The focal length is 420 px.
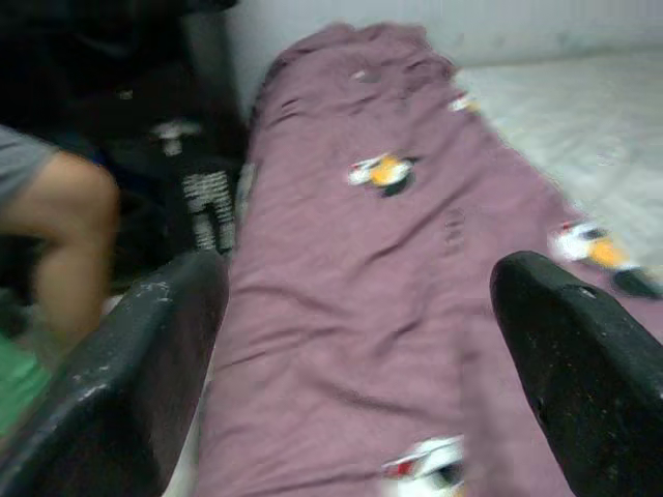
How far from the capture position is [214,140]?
988 millimetres

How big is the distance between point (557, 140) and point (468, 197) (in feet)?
1.058

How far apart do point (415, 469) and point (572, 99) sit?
0.933 metres

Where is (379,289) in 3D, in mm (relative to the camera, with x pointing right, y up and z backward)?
(49, -43, -428)

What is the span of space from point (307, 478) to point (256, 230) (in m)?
0.350

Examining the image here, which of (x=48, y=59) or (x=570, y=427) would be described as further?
(x=48, y=59)

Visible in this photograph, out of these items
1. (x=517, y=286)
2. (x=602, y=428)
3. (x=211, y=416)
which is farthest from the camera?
(x=211, y=416)

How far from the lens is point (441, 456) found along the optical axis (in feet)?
0.928

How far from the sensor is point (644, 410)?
0.181ft

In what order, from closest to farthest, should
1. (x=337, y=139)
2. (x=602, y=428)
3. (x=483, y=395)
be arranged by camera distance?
(x=602, y=428) → (x=483, y=395) → (x=337, y=139)

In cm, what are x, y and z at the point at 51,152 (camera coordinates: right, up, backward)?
(-42.0, 14.1, -63.0)

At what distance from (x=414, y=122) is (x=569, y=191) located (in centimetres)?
31.4

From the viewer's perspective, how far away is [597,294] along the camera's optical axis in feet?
0.232

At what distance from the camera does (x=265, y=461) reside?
0.985 feet

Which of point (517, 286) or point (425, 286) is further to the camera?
point (425, 286)

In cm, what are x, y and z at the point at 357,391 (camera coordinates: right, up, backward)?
(2.1, -11.5, -33.2)

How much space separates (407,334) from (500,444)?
140mm

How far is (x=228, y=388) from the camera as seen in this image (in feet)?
1.217

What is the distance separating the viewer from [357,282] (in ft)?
1.452

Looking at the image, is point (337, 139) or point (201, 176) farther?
point (201, 176)

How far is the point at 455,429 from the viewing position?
29.6 cm

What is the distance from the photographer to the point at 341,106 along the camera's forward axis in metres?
0.895

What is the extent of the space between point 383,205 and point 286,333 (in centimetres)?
25.2
